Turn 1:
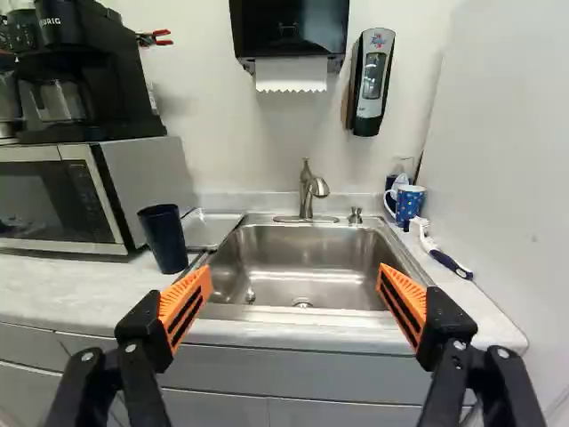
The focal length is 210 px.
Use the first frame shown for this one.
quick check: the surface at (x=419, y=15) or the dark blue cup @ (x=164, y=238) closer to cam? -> The dark blue cup @ (x=164, y=238)
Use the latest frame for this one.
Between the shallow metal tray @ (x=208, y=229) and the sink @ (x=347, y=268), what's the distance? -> 545 millimetres
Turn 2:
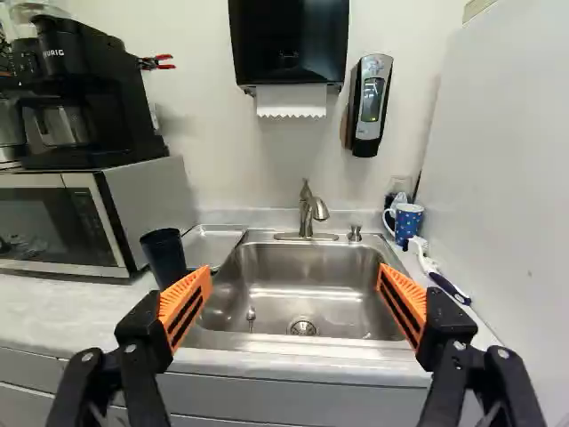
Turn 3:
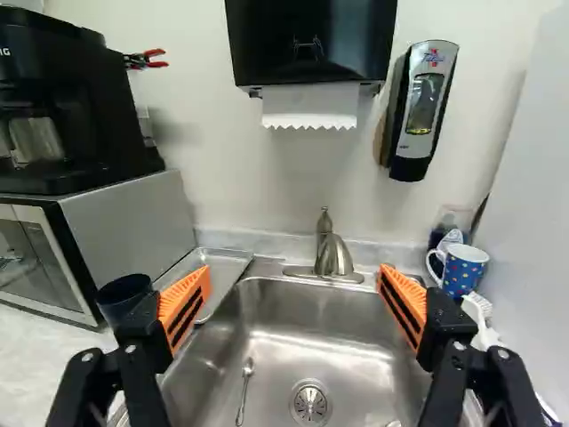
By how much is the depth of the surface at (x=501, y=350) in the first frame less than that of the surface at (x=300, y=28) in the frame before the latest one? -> 405 millimetres
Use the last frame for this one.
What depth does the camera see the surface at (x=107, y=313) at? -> 367 millimetres
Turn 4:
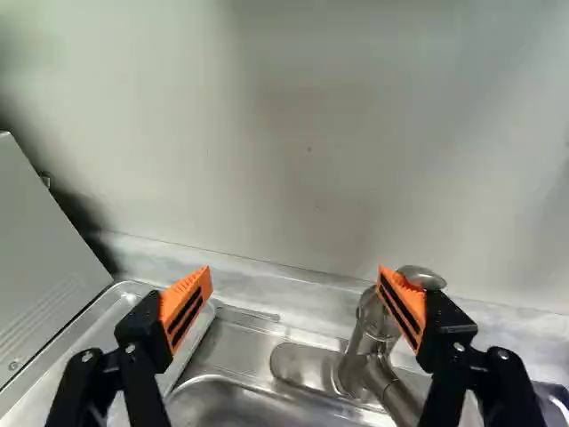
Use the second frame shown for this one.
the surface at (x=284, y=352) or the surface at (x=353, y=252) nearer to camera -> The surface at (x=284, y=352)
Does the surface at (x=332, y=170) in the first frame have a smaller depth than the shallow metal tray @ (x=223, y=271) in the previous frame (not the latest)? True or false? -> False
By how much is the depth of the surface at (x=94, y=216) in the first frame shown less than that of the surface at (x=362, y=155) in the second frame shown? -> 196 millimetres
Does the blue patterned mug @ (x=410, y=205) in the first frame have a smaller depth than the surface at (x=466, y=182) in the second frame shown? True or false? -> False
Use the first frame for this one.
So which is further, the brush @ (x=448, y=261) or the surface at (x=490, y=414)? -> The brush @ (x=448, y=261)
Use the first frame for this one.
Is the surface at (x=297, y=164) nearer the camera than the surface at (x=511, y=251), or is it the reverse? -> The surface at (x=511, y=251)
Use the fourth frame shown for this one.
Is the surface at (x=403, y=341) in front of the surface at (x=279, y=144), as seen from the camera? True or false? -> False
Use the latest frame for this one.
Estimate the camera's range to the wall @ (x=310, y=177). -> 264 millimetres
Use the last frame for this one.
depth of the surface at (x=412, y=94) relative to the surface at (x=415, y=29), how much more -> 25 millimetres
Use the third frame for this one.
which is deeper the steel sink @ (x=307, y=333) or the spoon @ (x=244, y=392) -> The steel sink
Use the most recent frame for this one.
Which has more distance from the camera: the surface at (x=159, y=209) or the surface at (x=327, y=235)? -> The surface at (x=159, y=209)
